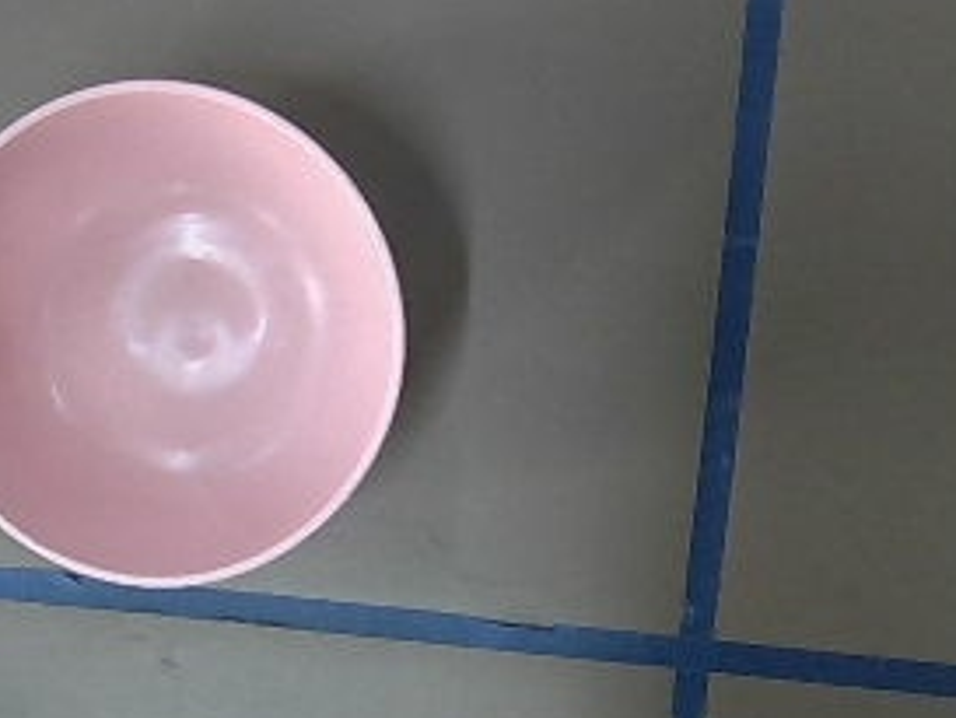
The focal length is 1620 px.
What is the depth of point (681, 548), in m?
0.475
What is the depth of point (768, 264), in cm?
46.3
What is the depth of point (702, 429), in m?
0.470
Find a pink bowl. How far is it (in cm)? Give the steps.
Location: (155, 302)
Edge pixels: (155, 82), (155, 583)
Apparent size = 583 - 82 = 501 px
True size ~ 13.3 cm
Distance from the camera = focal length * true size / apparent size = 1620 * 13.3 / 501 = 43.0 cm
